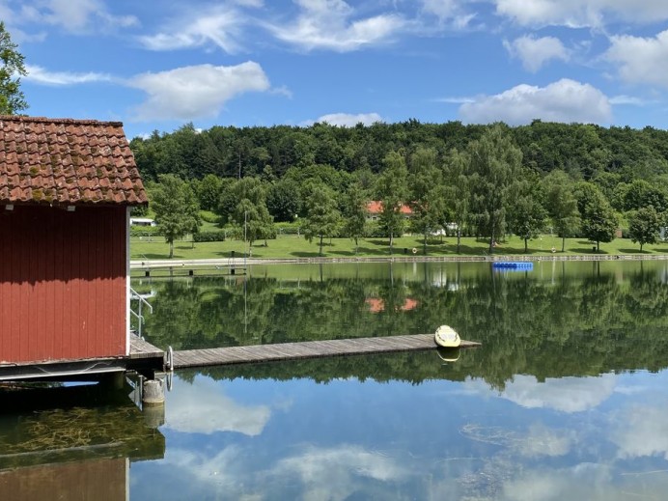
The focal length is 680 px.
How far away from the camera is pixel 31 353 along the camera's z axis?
1222 centimetres

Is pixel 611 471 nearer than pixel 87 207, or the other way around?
pixel 611 471

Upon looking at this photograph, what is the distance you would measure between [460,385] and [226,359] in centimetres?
576

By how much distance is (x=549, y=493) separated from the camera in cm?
958

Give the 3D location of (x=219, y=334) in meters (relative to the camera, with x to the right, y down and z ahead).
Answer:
(-3.89, 2.86, 23.03)

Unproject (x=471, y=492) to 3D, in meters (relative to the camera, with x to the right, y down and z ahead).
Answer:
(1.92, 3.39, 9.53)

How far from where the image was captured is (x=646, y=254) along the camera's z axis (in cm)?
7985

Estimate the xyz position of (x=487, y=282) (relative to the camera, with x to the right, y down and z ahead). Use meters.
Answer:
(10.04, 2.08, 44.50)

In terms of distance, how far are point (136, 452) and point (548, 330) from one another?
1703cm

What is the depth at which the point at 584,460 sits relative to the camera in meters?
10.9

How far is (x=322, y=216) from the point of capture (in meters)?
69.9

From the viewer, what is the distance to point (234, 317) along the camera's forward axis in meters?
27.3

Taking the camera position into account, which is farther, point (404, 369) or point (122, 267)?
point (404, 369)

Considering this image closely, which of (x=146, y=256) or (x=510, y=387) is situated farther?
(x=146, y=256)

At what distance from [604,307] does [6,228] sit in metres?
26.5

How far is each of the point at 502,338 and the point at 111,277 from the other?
46.3 ft

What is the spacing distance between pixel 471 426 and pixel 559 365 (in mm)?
6834

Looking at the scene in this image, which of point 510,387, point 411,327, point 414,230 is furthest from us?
point 414,230

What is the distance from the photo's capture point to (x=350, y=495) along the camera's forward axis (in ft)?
30.8

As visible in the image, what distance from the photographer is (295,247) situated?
245 ft

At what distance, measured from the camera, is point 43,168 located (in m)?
12.2

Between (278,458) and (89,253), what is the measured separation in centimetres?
521

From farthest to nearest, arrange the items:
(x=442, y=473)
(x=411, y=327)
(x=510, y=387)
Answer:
(x=411, y=327), (x=510, y=387), (x=442, y=473)
